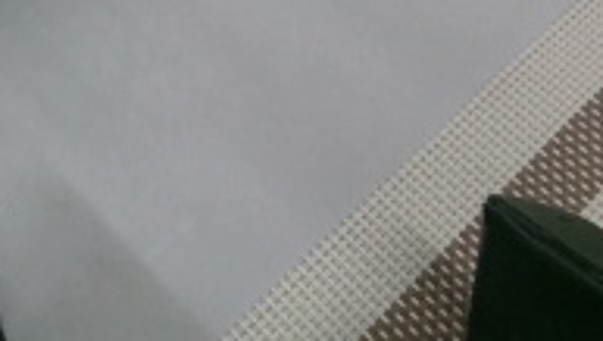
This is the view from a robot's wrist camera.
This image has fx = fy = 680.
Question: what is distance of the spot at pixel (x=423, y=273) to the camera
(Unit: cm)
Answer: Approximately 11.4 centimetres.

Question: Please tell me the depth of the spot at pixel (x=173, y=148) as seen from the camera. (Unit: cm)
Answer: That's 11.8 centimetres.

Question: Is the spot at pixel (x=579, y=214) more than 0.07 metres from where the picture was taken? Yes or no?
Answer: Yes.

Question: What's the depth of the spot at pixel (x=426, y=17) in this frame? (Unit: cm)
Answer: Depth: 13.6 centimetres.

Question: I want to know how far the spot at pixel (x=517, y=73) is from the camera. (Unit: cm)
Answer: 13.3 centimetres.

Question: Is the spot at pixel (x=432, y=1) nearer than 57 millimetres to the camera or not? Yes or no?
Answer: No.

